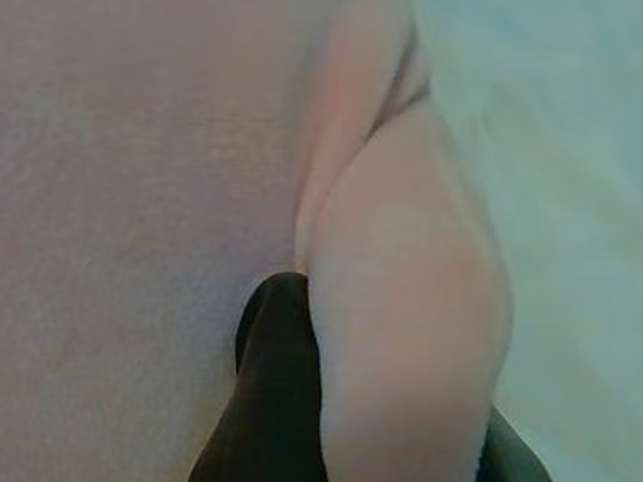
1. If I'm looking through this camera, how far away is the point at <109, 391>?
Maybe 0.085 m.
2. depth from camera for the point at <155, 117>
Estimated at 0.102 m.
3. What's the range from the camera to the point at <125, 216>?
It's roughly 0.096 m from the lens.
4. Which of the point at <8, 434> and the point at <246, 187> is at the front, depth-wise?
I'd say the point at <8, 434>.
